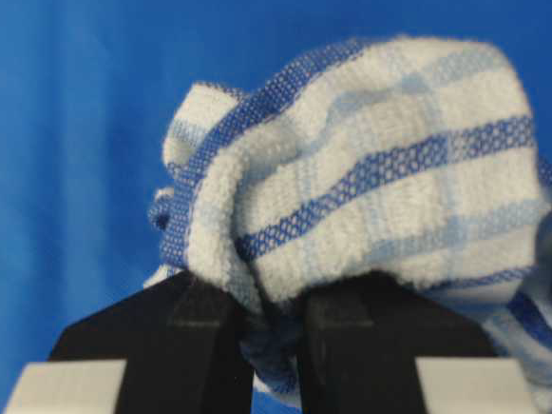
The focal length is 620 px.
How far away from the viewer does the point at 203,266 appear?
10.9 centimetres

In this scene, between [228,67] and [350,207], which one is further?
[228,67]

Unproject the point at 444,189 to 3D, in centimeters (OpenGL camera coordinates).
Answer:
(3.0, 0.3, -11.1)

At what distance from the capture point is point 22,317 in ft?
0.790

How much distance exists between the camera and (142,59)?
264 mm

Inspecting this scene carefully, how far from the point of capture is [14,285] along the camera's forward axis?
244mm

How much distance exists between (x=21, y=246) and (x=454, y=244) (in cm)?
19.1

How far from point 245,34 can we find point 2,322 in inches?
6.00

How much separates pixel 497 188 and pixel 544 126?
0.496 ft

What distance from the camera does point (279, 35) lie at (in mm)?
262

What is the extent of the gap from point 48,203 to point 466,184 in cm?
18.8

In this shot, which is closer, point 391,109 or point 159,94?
point 391,109

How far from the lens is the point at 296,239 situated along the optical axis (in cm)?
11.2

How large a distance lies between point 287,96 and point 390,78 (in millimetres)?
20

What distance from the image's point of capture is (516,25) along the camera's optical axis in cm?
25.7

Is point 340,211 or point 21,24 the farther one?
point 21,24

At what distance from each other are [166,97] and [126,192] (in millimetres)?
43

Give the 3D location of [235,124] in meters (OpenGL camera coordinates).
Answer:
(-0.008, 0.016, -0.121)

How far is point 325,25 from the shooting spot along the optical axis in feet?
0.858

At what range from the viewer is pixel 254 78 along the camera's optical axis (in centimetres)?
25.8

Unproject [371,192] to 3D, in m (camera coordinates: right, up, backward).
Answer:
(0.017, 0.003, -0.110)
